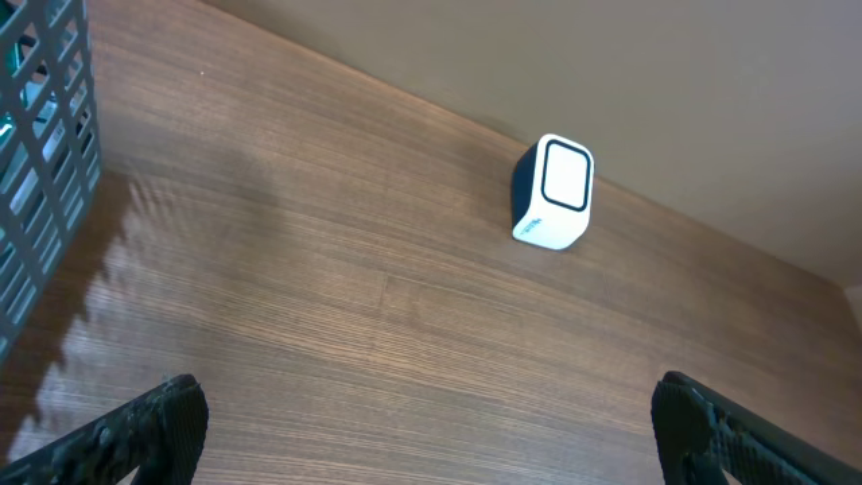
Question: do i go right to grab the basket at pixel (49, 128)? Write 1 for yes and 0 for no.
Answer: 0

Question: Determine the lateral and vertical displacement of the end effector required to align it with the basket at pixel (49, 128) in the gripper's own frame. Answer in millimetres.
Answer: left by 214 mm; up by 23 mm

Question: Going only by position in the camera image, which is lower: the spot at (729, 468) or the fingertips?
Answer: the spot at (729, 468)

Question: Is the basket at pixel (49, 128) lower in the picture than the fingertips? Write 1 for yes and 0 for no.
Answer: 0

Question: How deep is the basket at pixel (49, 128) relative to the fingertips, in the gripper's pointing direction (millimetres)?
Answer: 175 mm

